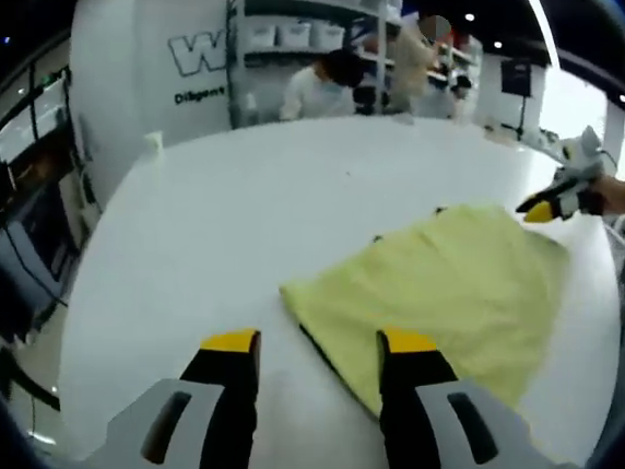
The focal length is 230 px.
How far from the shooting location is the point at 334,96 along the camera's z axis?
1.167 metres

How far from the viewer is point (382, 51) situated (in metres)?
1.855

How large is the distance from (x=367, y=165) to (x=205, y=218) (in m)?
0.326

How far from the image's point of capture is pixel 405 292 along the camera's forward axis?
19.6cm

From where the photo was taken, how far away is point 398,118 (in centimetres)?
98.6

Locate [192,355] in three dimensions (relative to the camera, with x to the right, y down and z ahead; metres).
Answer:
(-0.096, 0.097, 0.151)

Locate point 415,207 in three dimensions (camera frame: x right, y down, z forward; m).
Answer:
(0.155, -0.041, 0.326)

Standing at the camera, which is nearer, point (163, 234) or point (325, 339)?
point (325, 339)

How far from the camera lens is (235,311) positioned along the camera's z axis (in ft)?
0.619

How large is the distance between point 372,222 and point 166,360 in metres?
0.274

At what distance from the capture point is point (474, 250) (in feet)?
0.778

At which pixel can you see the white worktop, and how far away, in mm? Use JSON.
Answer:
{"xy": [226, 230], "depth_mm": 281}

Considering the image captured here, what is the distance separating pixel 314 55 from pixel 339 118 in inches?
70.63

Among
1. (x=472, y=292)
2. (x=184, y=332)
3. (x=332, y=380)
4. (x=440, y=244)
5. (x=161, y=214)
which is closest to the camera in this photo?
(x=332, y=380)

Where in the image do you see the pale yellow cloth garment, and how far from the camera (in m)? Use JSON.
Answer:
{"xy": [445, 295], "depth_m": 0.189}

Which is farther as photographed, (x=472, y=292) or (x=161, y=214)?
(x=161, y=214)

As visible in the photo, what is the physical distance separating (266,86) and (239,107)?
0.464 metres

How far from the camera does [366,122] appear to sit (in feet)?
2.804

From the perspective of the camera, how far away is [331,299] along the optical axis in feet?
0.631
